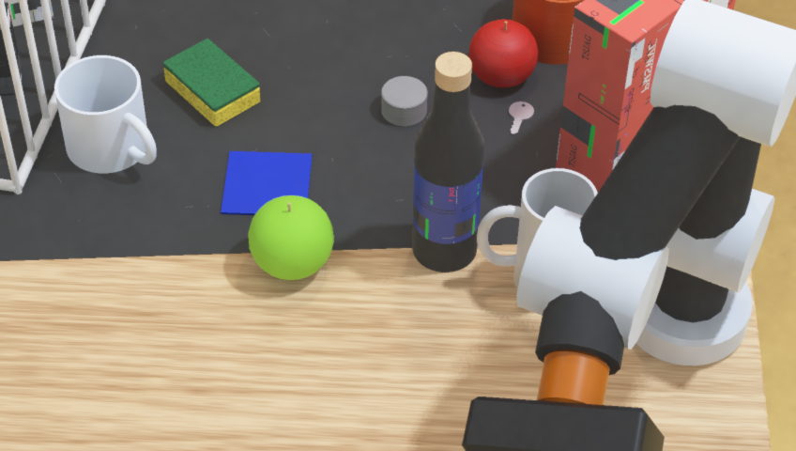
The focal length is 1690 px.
**Work out which of the cylinder at pixel x=404, y=101 and the surface at x=607, y=347 is closer to the camera.**
surface at x=607, y=347

**Estimate the camera's range to the bottle at pixel x=448, y=172. I need it in cm. Roughly is fine. Number only.**
145

**So how far away from us is the key at pixel x=520, y=115 in this picture, in cm? Roughly is fine. Number only.**
168

**What's the z-distance of the tile at pixel x=263, y=179 from the camera, in cm? Roughly is fine. Number only.**
161

**Estimate the distance between the camera and the surface at x=307, y=108. I need it in cm. Roughly is fine. Number only.**
168

**How far are the bottle at pixel x=448, y=172 and the cylinder at pixel x=404, y=101 from each other, in cm? Roughly is fine. Number only.**
22

